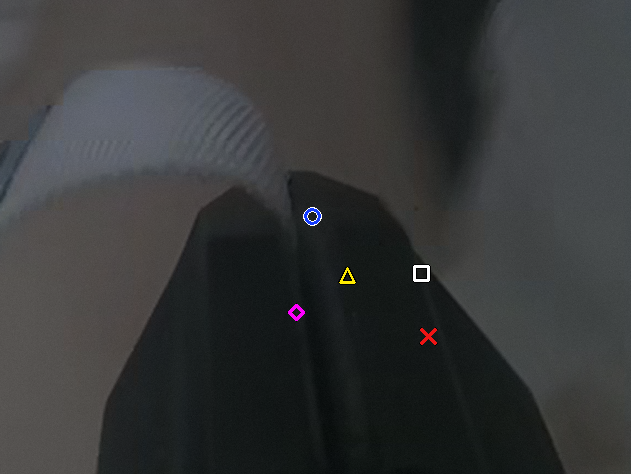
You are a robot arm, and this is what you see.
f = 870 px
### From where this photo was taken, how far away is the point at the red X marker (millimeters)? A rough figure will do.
69 millimetres

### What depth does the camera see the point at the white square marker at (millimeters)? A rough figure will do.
74 millimetres

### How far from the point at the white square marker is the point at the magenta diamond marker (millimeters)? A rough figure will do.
12 millimetres

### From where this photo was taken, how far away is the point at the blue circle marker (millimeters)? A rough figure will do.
80 millimetres

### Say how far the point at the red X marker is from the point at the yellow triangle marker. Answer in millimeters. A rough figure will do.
8 millimetres

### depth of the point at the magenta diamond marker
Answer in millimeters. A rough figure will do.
69 millimetres

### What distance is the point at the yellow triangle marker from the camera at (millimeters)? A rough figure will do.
71 millimetres

